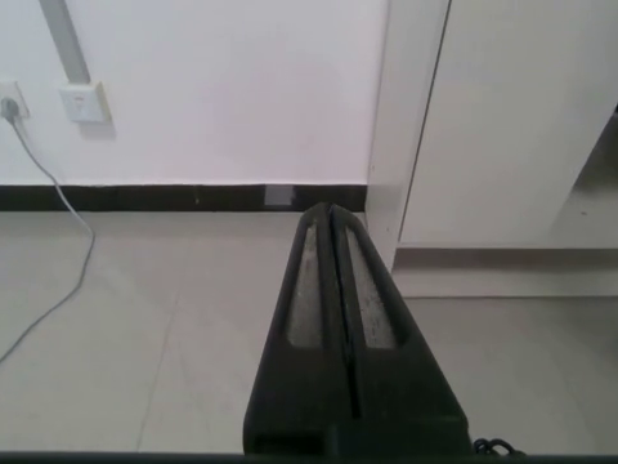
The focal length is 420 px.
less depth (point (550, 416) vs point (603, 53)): point (603, 53)
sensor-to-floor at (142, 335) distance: 727 mm
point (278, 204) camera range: 984 mm
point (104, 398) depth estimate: 641 mm
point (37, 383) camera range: 655 mm
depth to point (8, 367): 671 mm
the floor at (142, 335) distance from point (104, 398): 119 mm
